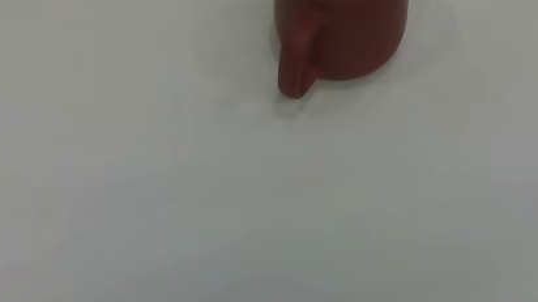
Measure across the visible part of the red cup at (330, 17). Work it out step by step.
Real span ≈ 8.9 cm
Opposite edges: (274, 17), (406, 17)
Apparent span = 406 − 274 = 132 px
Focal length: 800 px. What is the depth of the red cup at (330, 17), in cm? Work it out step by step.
Depth = focal length × real span ÷ apparent span = 800 × 8.9 ÷ 132 = 53.9 cm
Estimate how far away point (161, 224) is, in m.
0.513
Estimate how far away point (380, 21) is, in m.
0.522
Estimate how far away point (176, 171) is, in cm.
53.0
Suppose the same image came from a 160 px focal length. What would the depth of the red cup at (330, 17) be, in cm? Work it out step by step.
Depth = focal length × real span ÷ apparent span = 160 × 8.9 ÷ 132 = 10.8 cm
